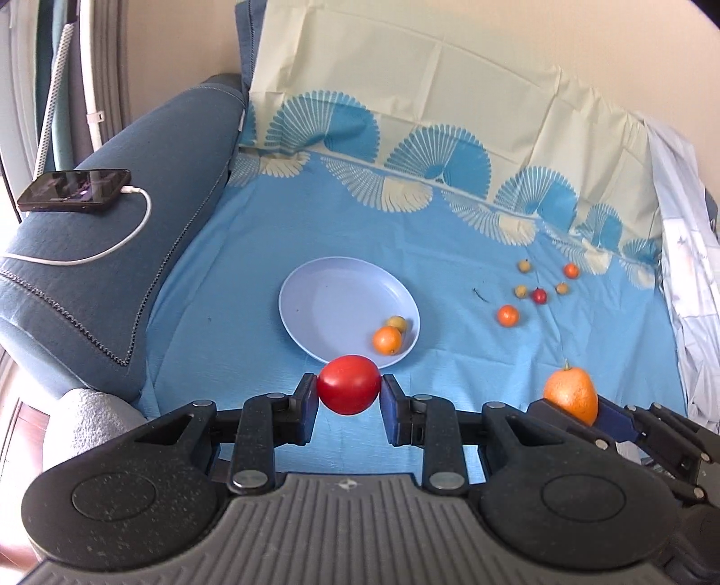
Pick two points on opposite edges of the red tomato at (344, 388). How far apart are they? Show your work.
Physical size: about 2.6 cm
Edges: (326, 406), (372, 361)
Size in the image = sqrt((372 - 326)^2 + (406 - 361)^2) = 64 px
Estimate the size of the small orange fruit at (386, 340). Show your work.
Physical size: about 3.7 cm
Edges: (377, 350), (398, 329)
Size in the image = sqrt((398 - 377)^2 + (350 - 329)^2) = 30 px
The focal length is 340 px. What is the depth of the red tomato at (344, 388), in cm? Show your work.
Distance from the camera = focal length * physical size / size in the image = 340 * 2.6 / 64 = 13.8 cm
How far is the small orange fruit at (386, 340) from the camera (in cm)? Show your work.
Distance from the camera = focal length * physical size / size in the image = 340 * 3.7 / 30 = 41.9 cm
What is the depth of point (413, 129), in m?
0.668
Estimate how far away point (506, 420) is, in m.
0.084
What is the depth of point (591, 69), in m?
0.547
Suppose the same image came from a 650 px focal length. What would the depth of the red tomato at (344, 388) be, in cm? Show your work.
Distance from the camera = focal length * physical size / size in the image = 650 * 2.6 / 64 = 26.4 cm
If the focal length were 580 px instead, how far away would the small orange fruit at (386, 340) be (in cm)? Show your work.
Distance from the camera = focal length * physical size / size in the image = 580 * 3.7 / 30 = 71.5 cm
